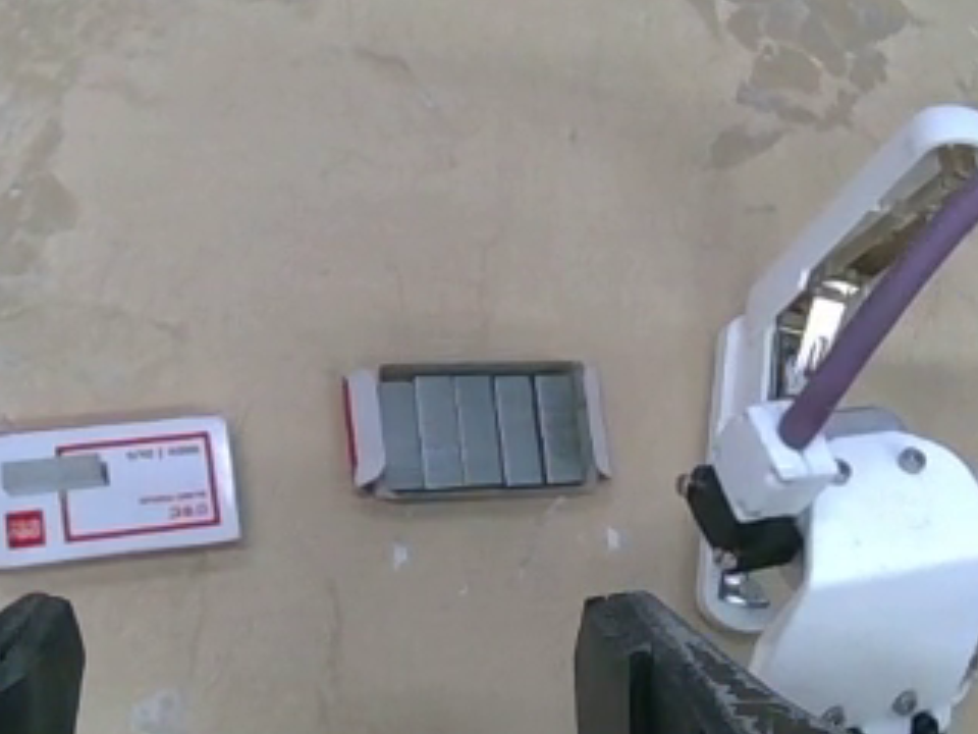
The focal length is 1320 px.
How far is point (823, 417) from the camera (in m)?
0.281
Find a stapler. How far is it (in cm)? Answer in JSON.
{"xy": [851, 243], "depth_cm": 38.8}
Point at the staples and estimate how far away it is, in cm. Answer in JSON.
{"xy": [481, 429], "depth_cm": 40.6}
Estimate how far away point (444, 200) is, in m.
0.430
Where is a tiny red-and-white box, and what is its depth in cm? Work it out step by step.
Position in the image: (111, 490)
Endpoints: (101, 424), (116, 554)
Span in pixels = sqrt((116 - 101)**2 + (554 - 424)**2) = 131 px
Actual span ~ 3.6 cm
Distance = focal length * actual span / span in pixels = 1320 * 3.6 / 131 = 36.3 cm
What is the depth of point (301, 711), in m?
0.381
